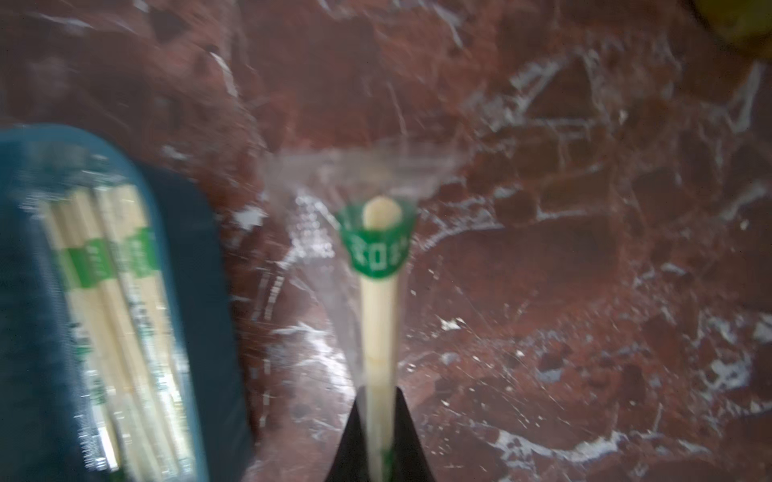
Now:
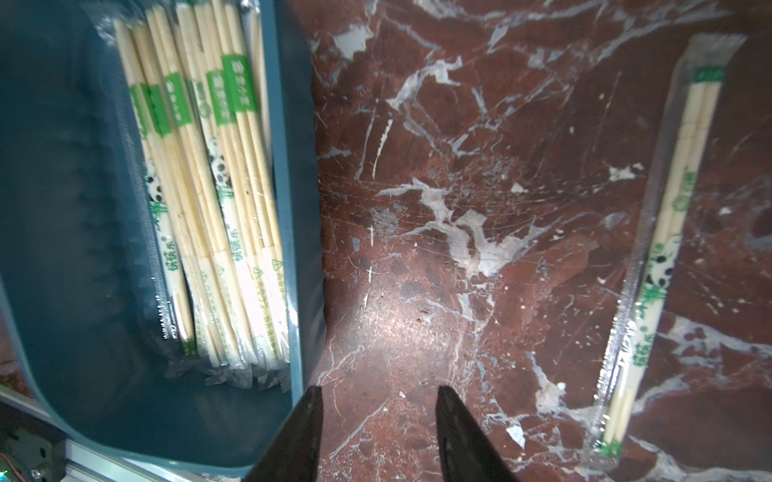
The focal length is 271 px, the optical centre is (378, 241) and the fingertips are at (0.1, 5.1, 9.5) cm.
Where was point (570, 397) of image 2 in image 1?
out of view
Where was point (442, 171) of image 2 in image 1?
[322, 317]
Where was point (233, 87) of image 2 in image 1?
[150, 249]
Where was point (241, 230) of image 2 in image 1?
[162, 364]
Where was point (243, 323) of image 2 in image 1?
[168, 449]
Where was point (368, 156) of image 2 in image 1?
[264, 302]
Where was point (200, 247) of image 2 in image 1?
[123, 383]
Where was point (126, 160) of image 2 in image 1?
[49, 309]
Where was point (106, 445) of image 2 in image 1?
out of view
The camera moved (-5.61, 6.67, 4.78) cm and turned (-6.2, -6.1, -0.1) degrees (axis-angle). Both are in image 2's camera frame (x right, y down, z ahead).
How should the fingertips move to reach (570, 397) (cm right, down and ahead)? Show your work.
Same point in image 1: out of view, so can't triangulate
Depth by eye: about 16.8 cm
Right of the camera: about 11.9 cm
Down from the camera: about 9.0 cm
Offset = (right, down, depth) - fingertips = (11.9, 9.0, 16.8) - (0.1, 5.1, 9.5) = (11.8, 3.9, 7.3) cm
If I closed now, would that point be between the fingertips? no
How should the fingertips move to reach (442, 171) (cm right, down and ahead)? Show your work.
Same point in image 1: (322, 317)
Lens distortion: small, but non-square pixels can throw off triangulation
Depth by eye: about 15.5 cm
Right of the camera: about 3.7 cm
Down from the camera: about -3.8 cm
Offset = (right, down, depth) - fingertips = (3.7, -3.8, 15.5) - (0.1, 5.1, 9.5) = (3.6, -8.9, 6.0) cm
If I closed now, would that point be between the fingertips? no
